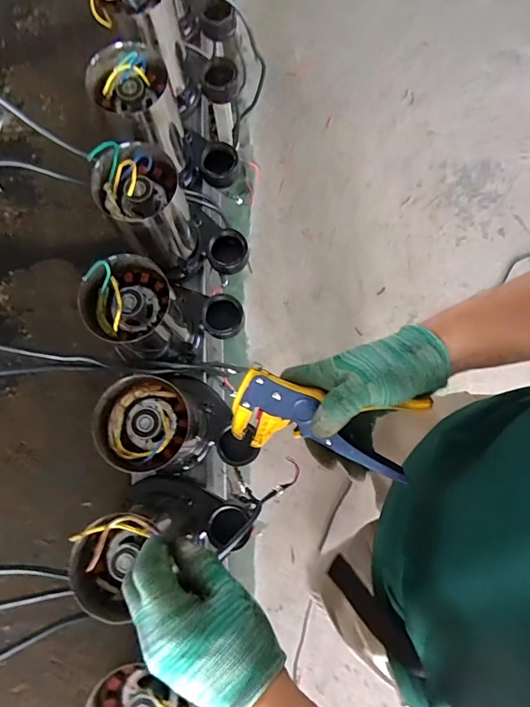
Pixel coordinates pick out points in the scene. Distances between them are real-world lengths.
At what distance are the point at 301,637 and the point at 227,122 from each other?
56.79 inches

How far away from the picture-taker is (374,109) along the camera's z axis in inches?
59.48

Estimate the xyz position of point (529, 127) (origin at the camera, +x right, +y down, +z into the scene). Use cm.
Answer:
(91.4, -78.4, 152.3)

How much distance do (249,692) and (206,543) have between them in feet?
0.768

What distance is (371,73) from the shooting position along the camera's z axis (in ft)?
4.917

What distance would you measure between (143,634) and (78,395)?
14.33 inches

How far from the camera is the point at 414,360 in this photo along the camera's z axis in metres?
0.352

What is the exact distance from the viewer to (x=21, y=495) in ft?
1.880

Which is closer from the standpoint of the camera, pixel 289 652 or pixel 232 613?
pixel 232 613

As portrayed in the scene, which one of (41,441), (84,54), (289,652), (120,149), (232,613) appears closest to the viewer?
(232,613)

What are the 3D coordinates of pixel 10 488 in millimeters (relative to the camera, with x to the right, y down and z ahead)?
(-333, 176, 576)

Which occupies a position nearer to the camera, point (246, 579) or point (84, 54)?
point (84, 54)

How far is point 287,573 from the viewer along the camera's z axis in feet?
4.216

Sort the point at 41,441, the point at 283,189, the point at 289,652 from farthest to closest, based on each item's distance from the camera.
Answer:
the point at 283,189, the point at 289,652, the point at 41,441

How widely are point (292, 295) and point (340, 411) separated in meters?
1.083

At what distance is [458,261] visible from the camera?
1.456m

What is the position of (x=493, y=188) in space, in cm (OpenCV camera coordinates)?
(77.4, -55.8, 148.9)

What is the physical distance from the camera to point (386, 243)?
1458 mm

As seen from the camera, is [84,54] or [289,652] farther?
[289,652]

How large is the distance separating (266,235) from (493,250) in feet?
2.493

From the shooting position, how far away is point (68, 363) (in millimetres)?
480

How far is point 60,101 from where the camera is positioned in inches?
26.68

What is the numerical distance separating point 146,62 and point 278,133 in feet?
3.234
